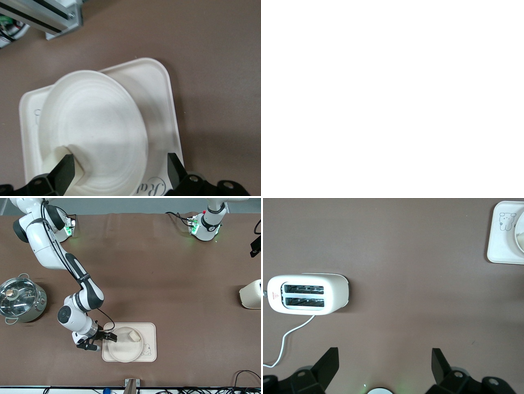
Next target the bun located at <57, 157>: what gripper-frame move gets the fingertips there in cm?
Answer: You'd move 9.7cm left, 3.3cm down and 6.2cm forward.
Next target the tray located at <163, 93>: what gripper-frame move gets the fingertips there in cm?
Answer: You'd move 5.1cm right, 6.1cm up and 4.1cm forward.
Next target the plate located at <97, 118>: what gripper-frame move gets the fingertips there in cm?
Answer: You'd move 3.8cm left, 2.3cm up and 7.3cm forward.
